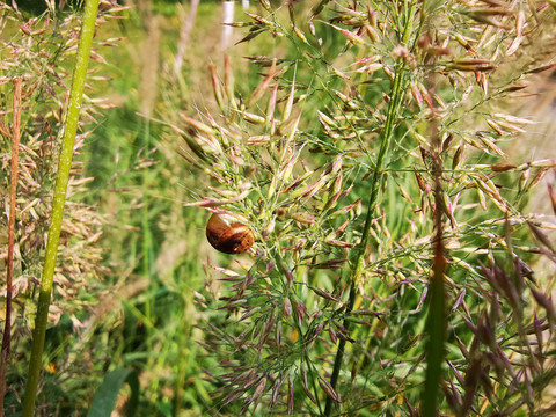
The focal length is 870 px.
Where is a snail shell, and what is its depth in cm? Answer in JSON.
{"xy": [228, 234], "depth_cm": 29.6}
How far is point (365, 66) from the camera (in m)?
0.302
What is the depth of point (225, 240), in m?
0.299
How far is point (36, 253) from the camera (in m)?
0.393
